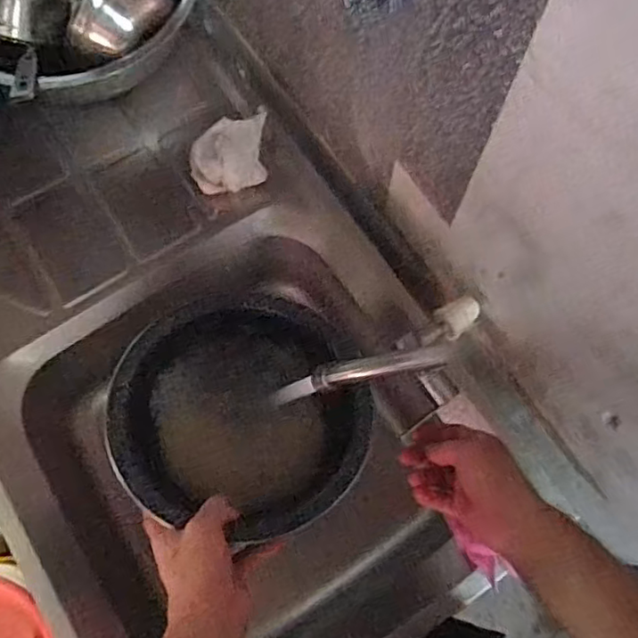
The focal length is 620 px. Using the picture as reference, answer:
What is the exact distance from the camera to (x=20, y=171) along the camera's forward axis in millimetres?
779

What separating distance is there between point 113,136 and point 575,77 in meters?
0.613

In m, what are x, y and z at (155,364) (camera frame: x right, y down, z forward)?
(-0.165, 0.046, 0.629)

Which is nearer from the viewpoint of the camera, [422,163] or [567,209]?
[567,209]

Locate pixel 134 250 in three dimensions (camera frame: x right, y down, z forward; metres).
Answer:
(-0.224, -0.083, 0.759)

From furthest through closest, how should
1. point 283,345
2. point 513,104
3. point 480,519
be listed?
point 283,345 > point 480,519 > point 513,104

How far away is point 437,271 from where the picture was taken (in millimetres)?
713

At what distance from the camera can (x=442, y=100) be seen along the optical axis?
1.667 ft

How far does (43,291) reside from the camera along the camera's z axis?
0.746 metres

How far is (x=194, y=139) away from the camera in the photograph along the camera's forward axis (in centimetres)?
81.0

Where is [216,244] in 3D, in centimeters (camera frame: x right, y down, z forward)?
(-12.4, -9.0, 75.0)

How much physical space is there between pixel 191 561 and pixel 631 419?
37.5cm

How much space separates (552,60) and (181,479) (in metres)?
0.487

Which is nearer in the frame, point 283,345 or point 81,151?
point 283,345

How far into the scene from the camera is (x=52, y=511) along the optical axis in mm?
676

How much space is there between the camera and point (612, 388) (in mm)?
525

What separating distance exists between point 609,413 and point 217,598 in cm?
36.3

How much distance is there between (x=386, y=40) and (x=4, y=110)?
1.690 ft

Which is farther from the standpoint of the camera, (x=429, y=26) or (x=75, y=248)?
(x=75, y=248)

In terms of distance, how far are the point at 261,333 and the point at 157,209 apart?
237 mm

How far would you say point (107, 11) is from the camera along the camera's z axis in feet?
2.323

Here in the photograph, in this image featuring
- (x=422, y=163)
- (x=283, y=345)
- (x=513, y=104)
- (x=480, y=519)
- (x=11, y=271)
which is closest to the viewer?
(x=513, y=104)

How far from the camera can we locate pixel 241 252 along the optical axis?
75.5 centimetres
